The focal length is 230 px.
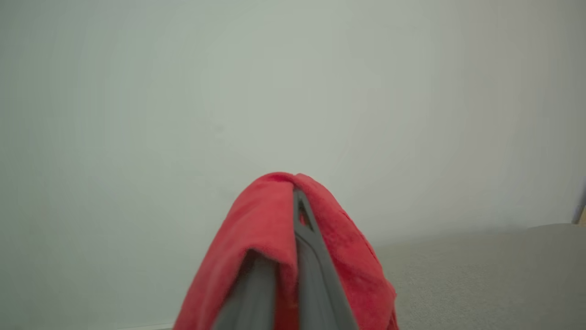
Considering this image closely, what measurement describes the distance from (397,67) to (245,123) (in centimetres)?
37.7

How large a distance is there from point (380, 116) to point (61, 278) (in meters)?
0.870

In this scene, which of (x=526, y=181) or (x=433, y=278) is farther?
(x=526, y=181)

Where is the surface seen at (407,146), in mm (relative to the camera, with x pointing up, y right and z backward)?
(94, 300, -580)

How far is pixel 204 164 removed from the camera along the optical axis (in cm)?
50.3

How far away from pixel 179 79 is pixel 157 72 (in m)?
0.042

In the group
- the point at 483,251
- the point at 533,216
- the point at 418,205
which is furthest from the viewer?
the point at 533,216

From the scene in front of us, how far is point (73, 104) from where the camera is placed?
423 millimetres

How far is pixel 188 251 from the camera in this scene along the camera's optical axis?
1.817 feet

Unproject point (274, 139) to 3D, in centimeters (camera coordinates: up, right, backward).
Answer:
(10.0, -4.3, -51.6)

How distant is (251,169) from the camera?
0.525 metres

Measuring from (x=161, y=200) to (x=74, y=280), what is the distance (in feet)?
0.995

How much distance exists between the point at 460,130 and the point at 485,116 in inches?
3.33

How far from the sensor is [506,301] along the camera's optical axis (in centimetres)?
32.8

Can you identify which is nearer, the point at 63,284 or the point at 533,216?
the point at 63,284

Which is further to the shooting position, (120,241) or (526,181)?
(526,181)

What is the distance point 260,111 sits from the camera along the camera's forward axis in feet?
1.619

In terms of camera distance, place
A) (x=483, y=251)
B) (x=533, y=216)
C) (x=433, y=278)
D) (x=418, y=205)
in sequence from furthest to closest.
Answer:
(x=533, y=216), (x=418, y=205), (x=483, y=251), (x=433, y=278)

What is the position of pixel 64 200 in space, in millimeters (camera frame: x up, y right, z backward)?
(-39, -497, -467)

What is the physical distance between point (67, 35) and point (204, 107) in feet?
0.903

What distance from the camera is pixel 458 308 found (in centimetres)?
32.2

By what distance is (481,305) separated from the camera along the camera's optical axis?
32.4 cm

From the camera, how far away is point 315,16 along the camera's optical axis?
0.457 m
